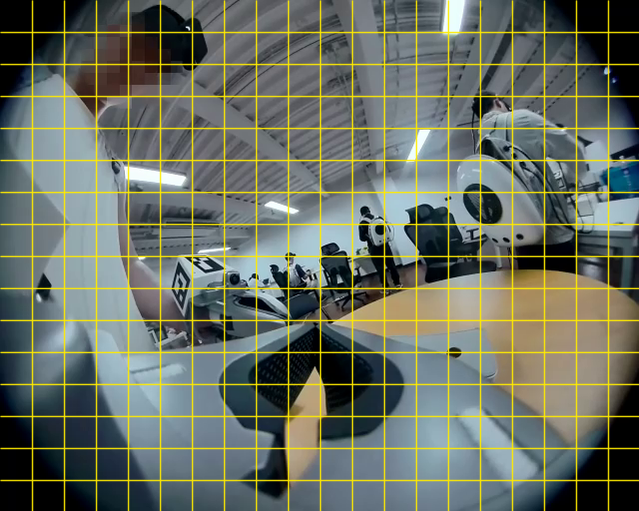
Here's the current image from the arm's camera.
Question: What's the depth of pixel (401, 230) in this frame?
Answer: 10.9 ft

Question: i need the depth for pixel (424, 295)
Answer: 1.5 ft

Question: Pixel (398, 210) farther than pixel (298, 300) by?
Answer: 7.6 ft

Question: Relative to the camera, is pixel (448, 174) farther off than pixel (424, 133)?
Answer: yes

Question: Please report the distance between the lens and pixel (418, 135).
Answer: 5.5 ft

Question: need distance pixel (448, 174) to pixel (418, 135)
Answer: 7.3 ft

